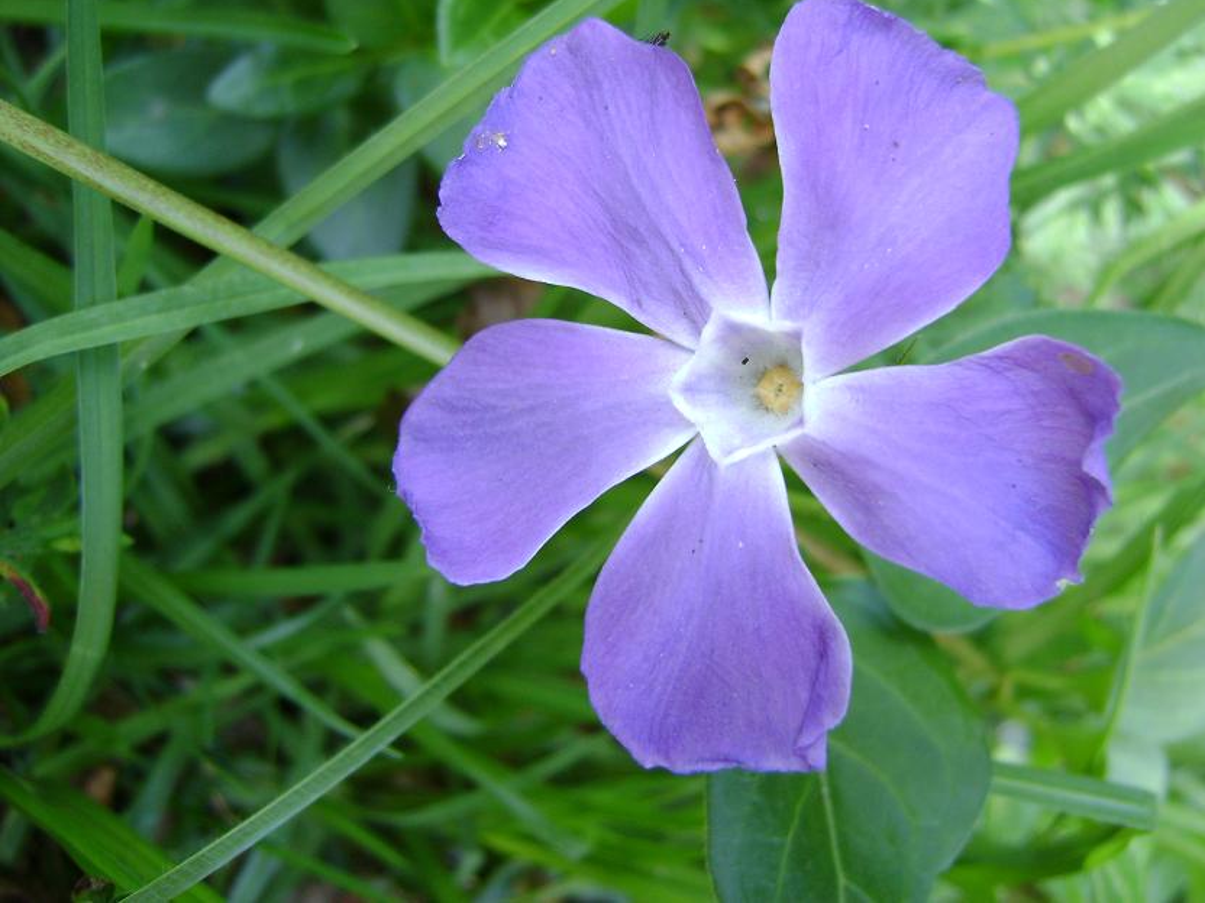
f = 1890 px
What depth would a depth sensor at the camera report for the green leaf @ (x=1133, y=355)?
It's about 5.2 inches away.
From where this photo was taken, how far away is the flower center tube @ (x=743, y=385)?
It's about 4.8 inches away.
Report the point-to-point distance between the flower center tube @ (x=743, y=385) and the flower petal @ (x=881, y=177).
About 0.7 inches, straight-line.
